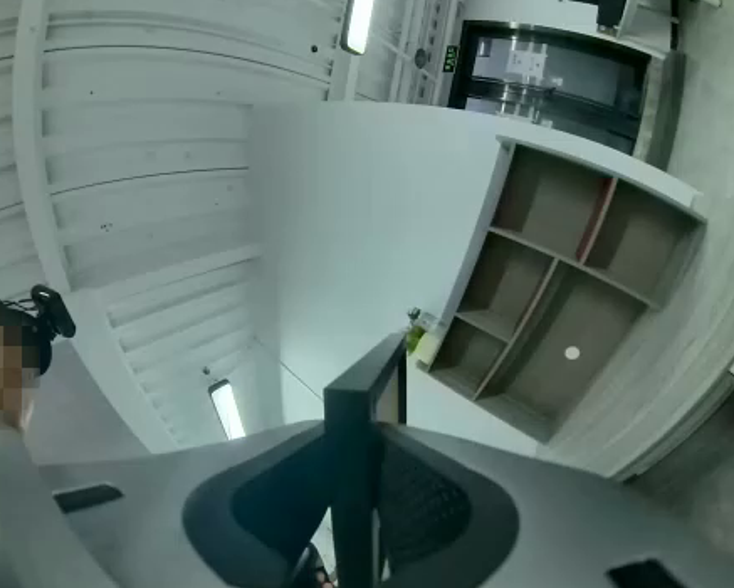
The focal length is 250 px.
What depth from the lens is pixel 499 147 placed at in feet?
2.19

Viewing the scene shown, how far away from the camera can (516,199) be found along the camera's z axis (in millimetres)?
686

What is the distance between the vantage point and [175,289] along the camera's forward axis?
1468 millimetres

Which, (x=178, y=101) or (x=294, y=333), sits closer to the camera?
(x=178, y=101)

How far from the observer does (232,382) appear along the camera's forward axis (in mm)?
2284

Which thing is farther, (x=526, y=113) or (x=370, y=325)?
(x=526, y=113)

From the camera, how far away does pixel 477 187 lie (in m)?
0.76

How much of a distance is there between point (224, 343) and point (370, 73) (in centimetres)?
270.9

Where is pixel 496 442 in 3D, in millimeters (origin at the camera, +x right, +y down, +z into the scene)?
(605, 699, 1023)

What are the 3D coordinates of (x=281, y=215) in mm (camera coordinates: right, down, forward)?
(-511, -465, 1420)

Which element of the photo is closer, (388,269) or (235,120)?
(388,269)

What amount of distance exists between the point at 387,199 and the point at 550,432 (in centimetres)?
112.0

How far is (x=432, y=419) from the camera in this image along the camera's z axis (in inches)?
47.84

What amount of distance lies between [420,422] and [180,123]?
210.9cm

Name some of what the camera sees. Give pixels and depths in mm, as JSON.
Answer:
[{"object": "shelf", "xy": [575, 283], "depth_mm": 658}]

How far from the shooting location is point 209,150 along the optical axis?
1235mm

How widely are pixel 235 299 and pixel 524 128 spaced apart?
2096 millimetres

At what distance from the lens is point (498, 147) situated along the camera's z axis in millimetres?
670
